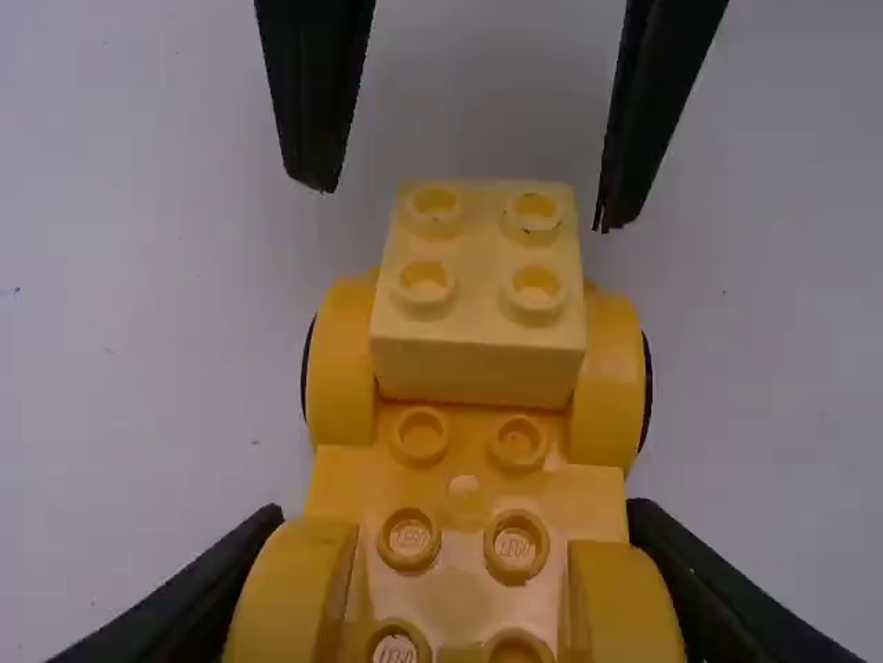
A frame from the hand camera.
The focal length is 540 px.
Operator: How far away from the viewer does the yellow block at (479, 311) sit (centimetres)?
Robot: approx. 8.2 centimeters
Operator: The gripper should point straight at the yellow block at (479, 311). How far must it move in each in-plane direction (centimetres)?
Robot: 0.3 centimeters to the right, 4.0 centimeters up
